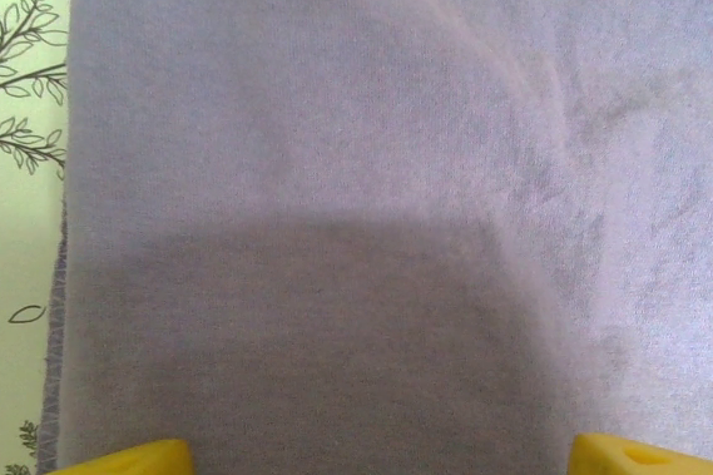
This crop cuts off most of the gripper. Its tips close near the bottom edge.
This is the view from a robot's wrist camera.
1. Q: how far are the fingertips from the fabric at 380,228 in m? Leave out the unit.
0.048
